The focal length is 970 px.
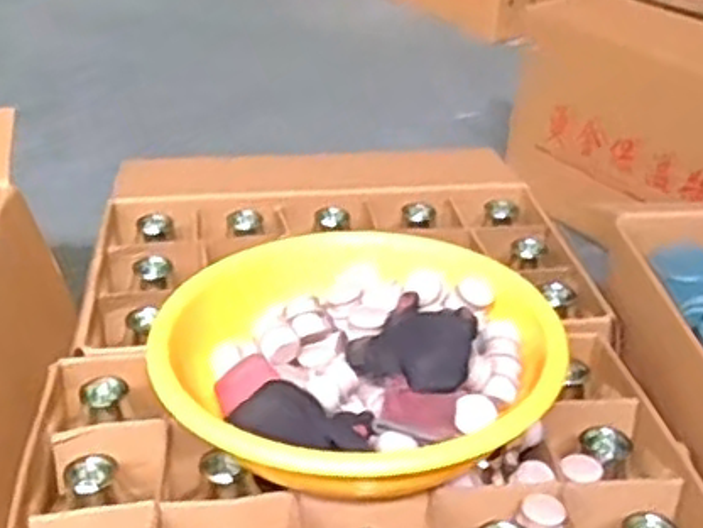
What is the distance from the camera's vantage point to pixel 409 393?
2.736 ft

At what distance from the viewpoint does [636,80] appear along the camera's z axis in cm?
177.5

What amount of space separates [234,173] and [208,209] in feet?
0.27

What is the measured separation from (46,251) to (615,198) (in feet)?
3.65

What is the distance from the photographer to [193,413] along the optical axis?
0.76 meters

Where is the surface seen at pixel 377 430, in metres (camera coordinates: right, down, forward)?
(0.022, 0.141, 0.813)

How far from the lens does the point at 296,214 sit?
1295mm

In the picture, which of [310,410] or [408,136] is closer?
[310,410]

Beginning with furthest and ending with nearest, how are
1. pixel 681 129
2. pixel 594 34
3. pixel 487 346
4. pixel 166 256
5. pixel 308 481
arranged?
pixel 594 34
pixel 681 129
pixel 166 256
pixel 487 346
pixel 308 481

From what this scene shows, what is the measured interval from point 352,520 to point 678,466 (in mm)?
315

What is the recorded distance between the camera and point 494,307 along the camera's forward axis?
95.7 centimetres

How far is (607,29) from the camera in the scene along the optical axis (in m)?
1.92

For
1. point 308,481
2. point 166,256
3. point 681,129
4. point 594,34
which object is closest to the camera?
point 308,481

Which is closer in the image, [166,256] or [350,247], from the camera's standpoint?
[350,247]

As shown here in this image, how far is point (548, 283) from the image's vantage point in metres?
1.18

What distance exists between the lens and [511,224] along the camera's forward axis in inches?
50.11

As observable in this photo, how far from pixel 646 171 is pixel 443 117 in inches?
33.74

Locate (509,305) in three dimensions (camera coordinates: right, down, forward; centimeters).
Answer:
(15.6, 4.1, 95.1)

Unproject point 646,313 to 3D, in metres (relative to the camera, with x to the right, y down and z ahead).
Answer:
(0.321, 0.054, 1.048)

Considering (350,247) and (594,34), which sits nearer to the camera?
(350,247)

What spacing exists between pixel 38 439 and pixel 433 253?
42.2cm

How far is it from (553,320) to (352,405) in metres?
0.20

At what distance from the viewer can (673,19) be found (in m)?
1.82
